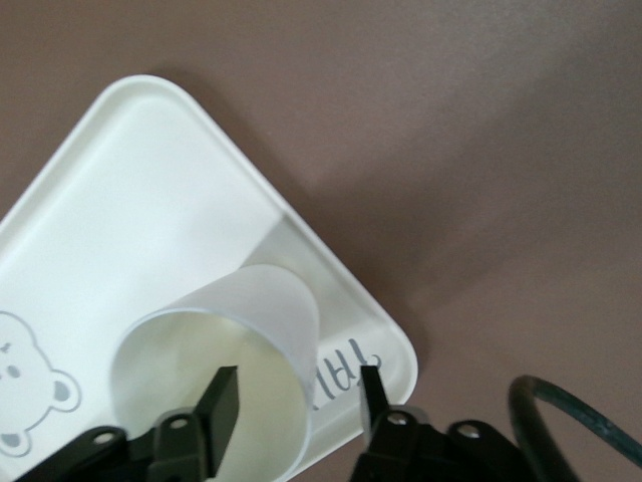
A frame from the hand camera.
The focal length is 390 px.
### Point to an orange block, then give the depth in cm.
can't see any orange block

### Give the pixel coordinates of the cup.
263,306

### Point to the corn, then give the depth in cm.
not in this picture

